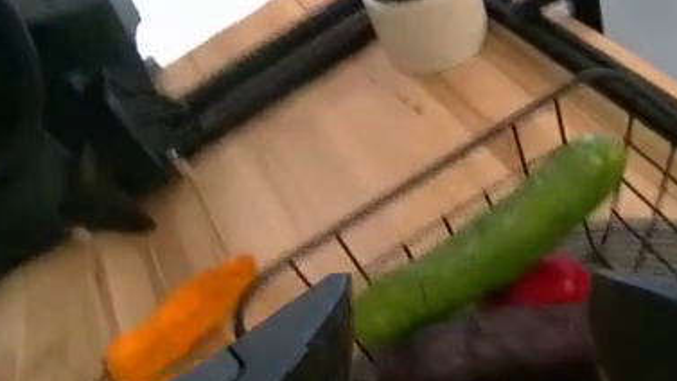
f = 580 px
Say how far the green cucumber at pixel (500, 238) is from the spot at pixel (191, 0).
61.7 cm
Say how far the spot at pixel (530, 295) is from the spot at pixel (455, 31).
28.5 cm
Say how far the spot at pixel (272, 203) is from the spot at pixel (139, 252).
12.3 cm
Say how far the spot at pixel (365, 49) is from the spot at pixel (419, 365).
37.9 cm
I'd like the distance from the camera to the spot at pixel (191, 0).
76.8 cm
The spot at pixel (419, 365) — depth?
26.9 cm
